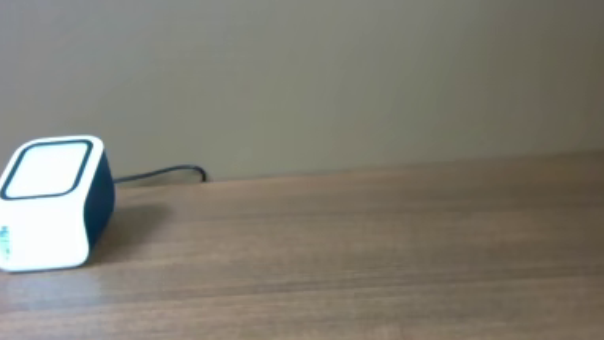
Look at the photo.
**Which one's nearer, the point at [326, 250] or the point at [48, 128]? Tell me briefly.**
The point at [326, 250], by the look of it.

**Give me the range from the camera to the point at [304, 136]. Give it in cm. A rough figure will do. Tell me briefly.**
Around 62 cm.

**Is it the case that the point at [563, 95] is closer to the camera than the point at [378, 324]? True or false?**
False

